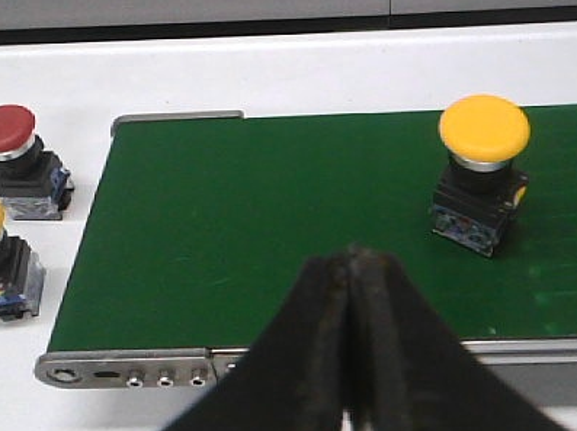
[request] If I put my fingers on the left side of the yellow button @ x=483, y=128, from the camera's view, are they between the yellow button @ x=483, y=128 and the red button @ x=2, y=128?
[reply] yes
[request] Using column numbers that increase to the right, is the column of the yellow button @ x=483, y=128 the bigger number compared with the red button @ x=2, y=128?
[reply] yes
